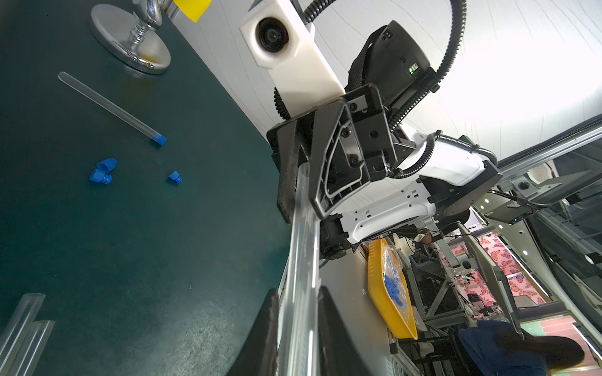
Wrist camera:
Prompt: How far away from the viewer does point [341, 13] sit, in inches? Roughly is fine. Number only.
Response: 24

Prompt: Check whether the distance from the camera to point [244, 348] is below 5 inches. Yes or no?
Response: yes

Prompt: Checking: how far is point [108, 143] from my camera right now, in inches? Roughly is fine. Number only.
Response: 13

